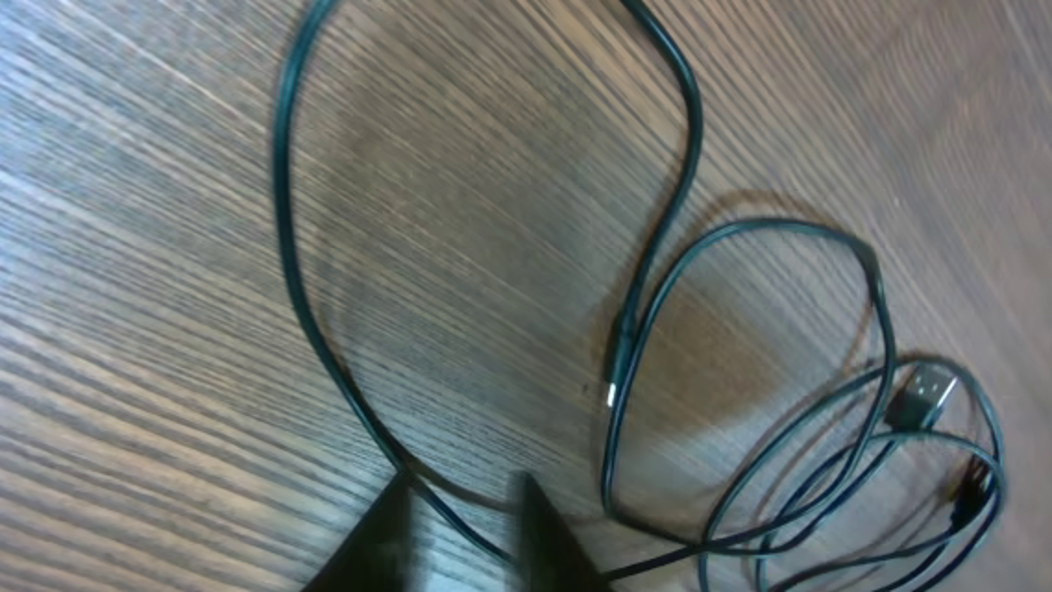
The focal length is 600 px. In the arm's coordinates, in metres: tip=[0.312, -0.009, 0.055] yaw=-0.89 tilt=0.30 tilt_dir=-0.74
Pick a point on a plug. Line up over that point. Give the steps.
Plug: at (917, 404)
Spot straight below the gripper: (390, 312)
Offset right in the picture ≈ 0.218 m
Offset up in the picture ≈ -0.071 m
Picture right, in the arm's axes = (cos(yaw), sin(yaw)) = (cos(-0.89), sin(-0.89)) = (0.629, -0.777)
Picture up, in the arm's axes = (-sin(yaw), cos(yaw)) = (0.777, 0.629)
Move = offset right * picture right + offset up * picture up = 0.218 * (0.629, -0.777) + (-0.071) * (0.777, 0.629) = (0.082, -0.214) m
Goal = tip + move = (0.312, -0.009) + (0.082, -0.214) = (0.394, -0.223) m
Distance to move = sqrt(0.082^2 + (-0.214)^2) = 0.229 m
Already lined up (within 0.02 m)? 0.229 >= 0.02, so no
